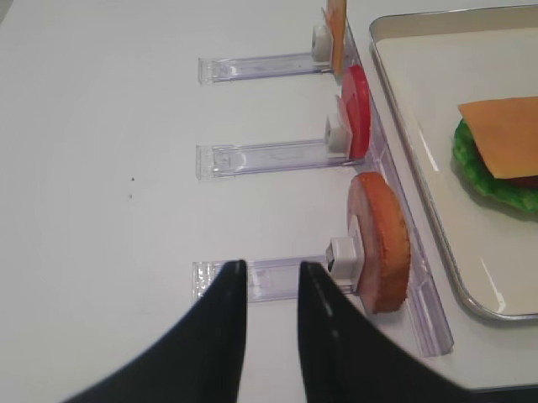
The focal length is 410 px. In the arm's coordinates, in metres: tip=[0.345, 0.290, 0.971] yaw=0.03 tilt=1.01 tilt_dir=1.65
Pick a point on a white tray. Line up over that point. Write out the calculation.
White tray: at (441, 60)
Spot straight below the gripper: (293, 395)
Gap right in the image: about 0.179 m
Gap up in the image: about 0.327 m
Image right, in the arm's axes = (cos(yaw), sin(yaw)) = (cos(0.03), sin(0.03)) = (1.000, 0.030)
Image up, in the arm's axes = (-sin(yaw), cos(yaw)) = (-0.030, 1.000)
Move = gap right * image right + gap up * image up = 0.179 * (1.000, 0.030) + 0.327 * (-0.030, 1.000) = (0.169, 0.332) m
Target = tip + move = (0.345, 0.290) + (0.169, 0.332) = (0.514, 0.622) m
Length of the move = sqrt(0.169^2 + 0.332^2) = 0.373 m
Lined up before the move (within 0.02 m)? 0.373 >= 0.02, so no
